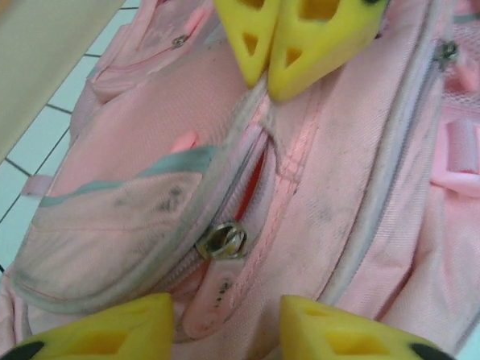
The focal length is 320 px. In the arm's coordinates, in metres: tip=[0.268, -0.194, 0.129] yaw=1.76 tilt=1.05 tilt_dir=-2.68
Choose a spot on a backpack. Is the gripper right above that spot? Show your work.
Backpack: pixel (207, 192)
Going straight down, the gripper lands at: (239, 316)
Offset right in the picture ≈ 0.005 m (measured in the arm's xy plane; from this camera angle, the point appears left of the landing spot)
Offset up in the picture ≈ 0.027 m
Picture right, in the arm's axes = (cos(yaw), sin(yaw)) = (cos(1.76), sin(1.76)) = (-0.188, 0.982)
Picture up, in the arm's axes = (-sin(yaw), cos(yaw)) = (-0.982, -0.188)
Move = offset right × picture right + offset up × picture up = 0.005 × (-0.188, 0.982) + 0.027 × (-0.982, -0.188) = (-0.027, 0.000) m
Goal = tip + move = (0.268, -0.194) + (-0.027, 0.000) = (0.241, -0.194) m
Distance to move = √((-0.027)² + 0.000²) = 0.027 m
Lined up (within 0.02 m)? 0.027 ≥ 0.02, so no
